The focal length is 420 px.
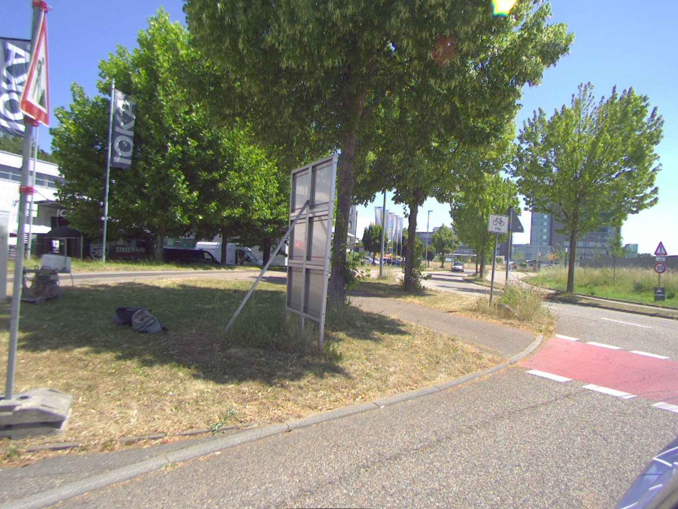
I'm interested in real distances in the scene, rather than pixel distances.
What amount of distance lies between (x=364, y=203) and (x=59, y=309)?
36.6 ft

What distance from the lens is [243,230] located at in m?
21.9

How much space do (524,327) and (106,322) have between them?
25.7 ft

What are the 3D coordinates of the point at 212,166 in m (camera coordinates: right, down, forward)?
(-5.43, -3.64, 17.90)

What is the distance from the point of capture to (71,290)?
8.37 m

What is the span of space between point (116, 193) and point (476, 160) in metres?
14.6

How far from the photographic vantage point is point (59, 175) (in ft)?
59.6

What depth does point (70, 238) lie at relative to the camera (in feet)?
58.6

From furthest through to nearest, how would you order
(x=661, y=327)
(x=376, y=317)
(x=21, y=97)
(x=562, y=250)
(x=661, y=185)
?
1. (x=562, y=250)
2. (x=661, y=185)
3. (x=661, y=327)
4. (x=376, y=317)
5. (x=21, y=97)

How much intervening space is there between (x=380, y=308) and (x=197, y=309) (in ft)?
14.3

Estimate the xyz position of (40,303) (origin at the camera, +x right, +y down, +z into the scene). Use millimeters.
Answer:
(-5244, 826, 7273)

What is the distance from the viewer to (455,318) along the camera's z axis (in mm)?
9292

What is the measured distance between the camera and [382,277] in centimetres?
2048

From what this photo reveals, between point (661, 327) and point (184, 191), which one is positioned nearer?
point (661, 327)

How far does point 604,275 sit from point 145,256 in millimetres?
33569

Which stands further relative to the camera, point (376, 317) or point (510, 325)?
point (510, 325)

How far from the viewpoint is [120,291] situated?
902 cm

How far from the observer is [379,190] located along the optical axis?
14618 millimetres

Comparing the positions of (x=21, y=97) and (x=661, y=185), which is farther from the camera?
(x=661, y=185)

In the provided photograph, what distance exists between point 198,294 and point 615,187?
709 inches

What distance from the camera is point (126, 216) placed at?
17.3 m

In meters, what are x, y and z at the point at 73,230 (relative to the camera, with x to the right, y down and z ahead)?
(-11.60, -1.01, 18.05)

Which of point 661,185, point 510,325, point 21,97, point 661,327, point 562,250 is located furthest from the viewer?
point 562,250
